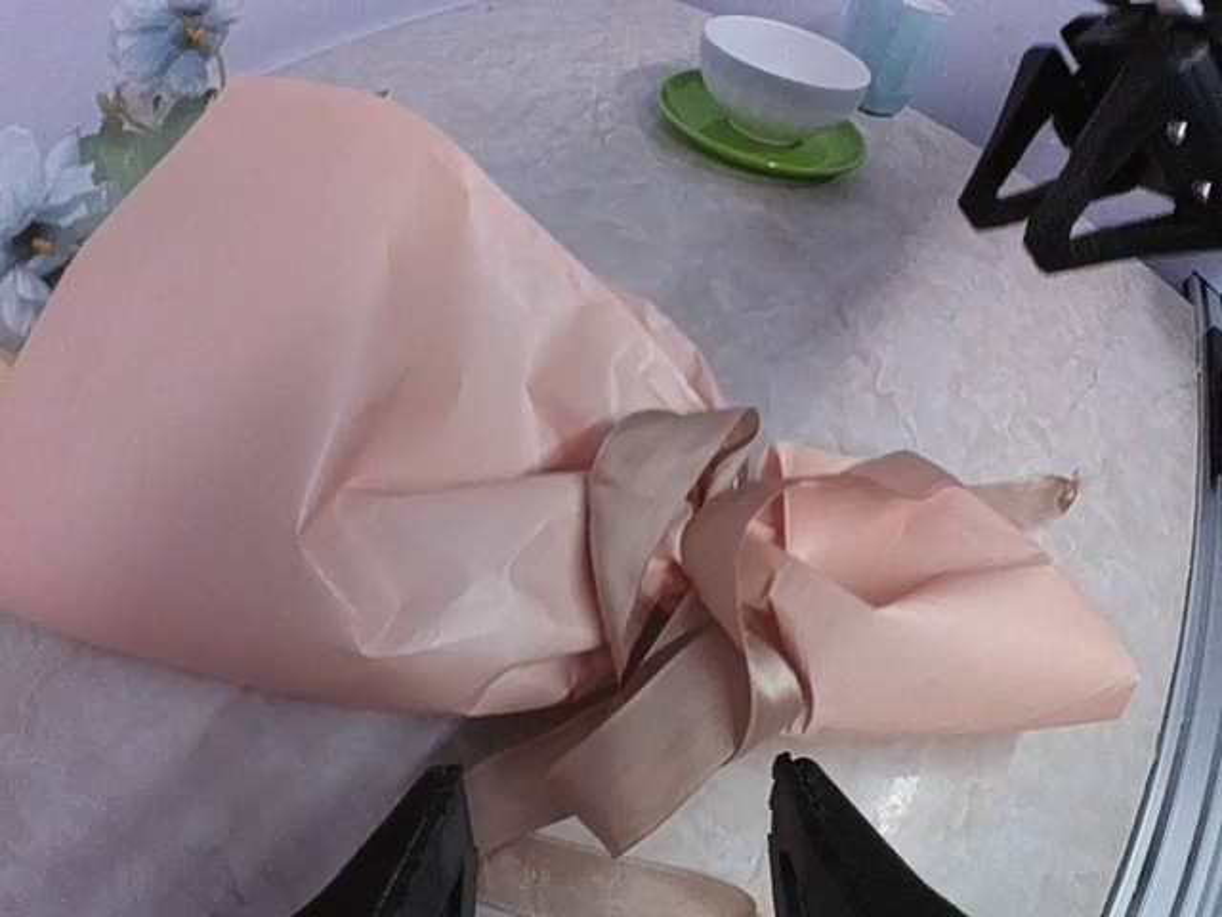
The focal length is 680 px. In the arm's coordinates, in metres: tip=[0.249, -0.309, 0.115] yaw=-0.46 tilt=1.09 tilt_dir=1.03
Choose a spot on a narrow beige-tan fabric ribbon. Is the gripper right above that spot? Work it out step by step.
Narrow beige-tan fabric ribbon: pixel (711, 686)
Going straight down, the gripper lands at: (587, 824)
Offset right in the picture ~ 0.026 m
Offset up in the picture ~ 0.030 m
Picture right, in the arm's axes = (cos(yaw), sin(yaw)) = (cos(-0.46), sin(-0.46)) = (0.896, -0.444)
Picture up, in the arm's axes = (-sin(yaw), cos(yaw)) = (0.444, 0.896)
Move = offset right * picture right + offset up * picture up = 0.026 * (0.896, -0.444) + 0.030 * (0.444, 0.896) = (0.037, 0.015) m
New position = tip + move = (0.249, -0.309) + (0.037, 0.015) = (0.286, -0.294) m
Length of the move = sqrt(0.037**2 + 0.015**2) = 0.040 m
Lined up (within 0.02 m)? 0.040 >= 0.02, so no
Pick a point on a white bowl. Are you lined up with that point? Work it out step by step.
White bowl: pixel (783, 81)
Going straight down, the gripper lands at: (587, 824)
Offset right in the picture ~ 0.111 m
Offset up in the picture ~ 0.369 m
Picture right, in the arm's axes = (cos(yaw), sin(yaw)) = (cos(-0.46), sin(-0.46)) = (0.896, -0.444)
Picture up, in the arm's axes = (-sin(yaw), cos(yaw)) = (0.444, 0.896)
Move = offset right * picture right + offset up * picture up = 0.111 * (0.896, -0.444) + 0.369 * (0.444, 0.896) = (0.263, 0.281) m
New position = tip + move = (0.249, -0.309) + (0.263, 0.281) = (0.512, -0.028) m
Length of the move = sqrt(0.263**2 + 0.281**2) = 0.385 m
Lined up (within 0.02 m)? 0.385 >= 0.02, so no
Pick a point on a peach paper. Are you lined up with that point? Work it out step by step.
Peach paper: pixel (312, 400)
Going straight down, the gripper lands at: (587, 824)
Offset right in the picture ~ -0.069 m
Offset up in the picture ~ 0.084 m
Picture right, in the arm's axes = (cos(yaw), sin(yaw)) = (cos(-0.46), sin(-0.46)) = (0.896, -0.444)
Picture up, in the arm's axes = (-sin(yaw), cos(yaw)) = (0.444, 0.896)
Move = offset right * picture right + offset up * picture up = -0.069 * (0.896, -0.444) + 0.084 * (0.444, 0.896) = (-0.025, 0.106) m
New position = tip + move = (0.249, -0.309) + (-0.025, 0.106) = (0.224, -0.203) m
Length of the move = sqrt((-0.025)**2 + 0.106**2) = 0.109 m
Lined up (within 0.02 m)? 0.109 >= 0.02, so no
